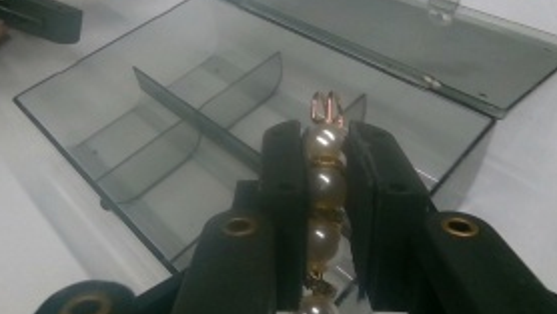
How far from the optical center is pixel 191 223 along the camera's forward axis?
0.665ft

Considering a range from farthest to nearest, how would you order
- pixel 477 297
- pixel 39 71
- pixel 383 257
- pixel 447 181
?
pixel 39 71, pixel 447 181, pixel 383 257, pixel 477 297

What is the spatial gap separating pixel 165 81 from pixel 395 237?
0.228 m

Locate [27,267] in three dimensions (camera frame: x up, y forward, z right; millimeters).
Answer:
(-50, 200, -113)

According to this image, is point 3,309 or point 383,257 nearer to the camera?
point 383,257

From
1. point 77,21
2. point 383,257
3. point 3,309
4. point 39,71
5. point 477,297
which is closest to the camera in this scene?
point 477,297

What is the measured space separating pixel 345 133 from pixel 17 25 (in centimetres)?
22.2

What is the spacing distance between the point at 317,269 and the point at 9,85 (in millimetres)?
289

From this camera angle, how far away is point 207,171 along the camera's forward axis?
221mm

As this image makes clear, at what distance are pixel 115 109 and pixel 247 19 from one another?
9.6cm

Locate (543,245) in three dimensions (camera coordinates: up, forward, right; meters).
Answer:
(-0.035, 0.173, 0.107)

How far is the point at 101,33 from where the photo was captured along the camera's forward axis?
325 millimetres

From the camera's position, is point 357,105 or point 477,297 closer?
point 477,297

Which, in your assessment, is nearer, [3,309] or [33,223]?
[3,309]

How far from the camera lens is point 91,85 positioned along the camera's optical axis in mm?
283

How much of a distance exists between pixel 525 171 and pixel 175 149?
17.2 centimetres

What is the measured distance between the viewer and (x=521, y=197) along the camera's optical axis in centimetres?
18.8

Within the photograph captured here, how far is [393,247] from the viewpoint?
7.6 cm

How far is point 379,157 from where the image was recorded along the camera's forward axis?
88mm

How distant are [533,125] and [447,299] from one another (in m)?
0.189

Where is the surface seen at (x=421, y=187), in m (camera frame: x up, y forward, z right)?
(-0.005, 0.077, 0.025)

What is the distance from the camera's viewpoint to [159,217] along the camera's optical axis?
20.7 centimetres

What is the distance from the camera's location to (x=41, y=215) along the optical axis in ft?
0.718
